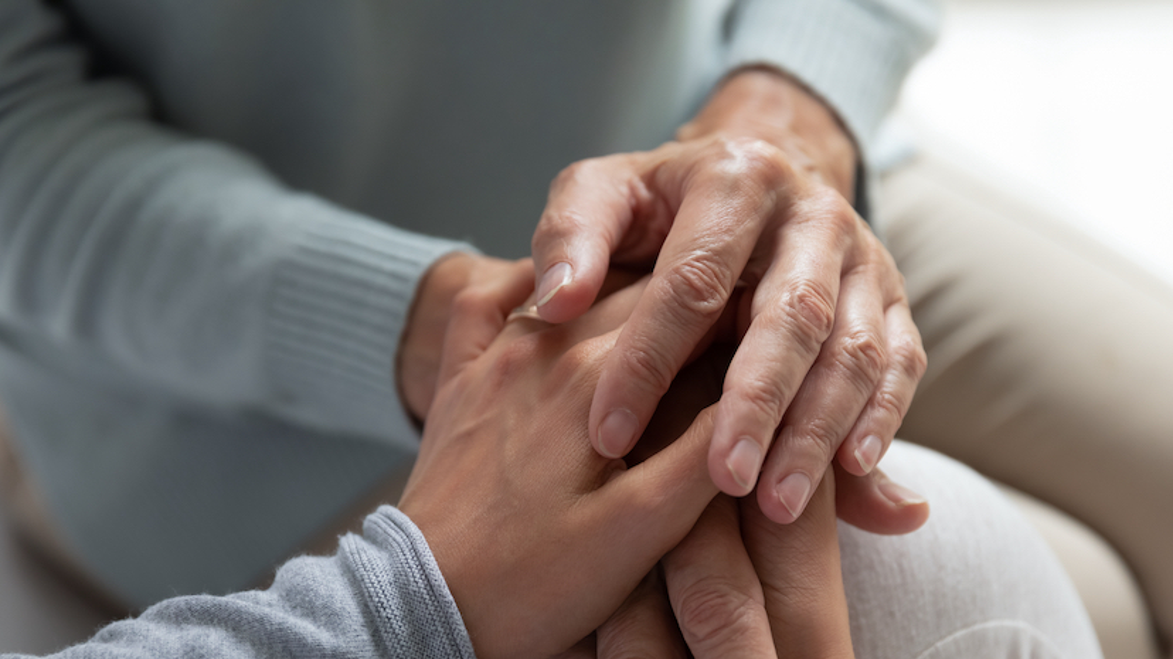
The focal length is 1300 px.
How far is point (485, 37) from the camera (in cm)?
57.4
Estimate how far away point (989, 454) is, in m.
0.591
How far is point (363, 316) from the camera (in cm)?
50.7
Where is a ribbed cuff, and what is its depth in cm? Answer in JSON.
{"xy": [347, 320], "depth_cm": 50.8}
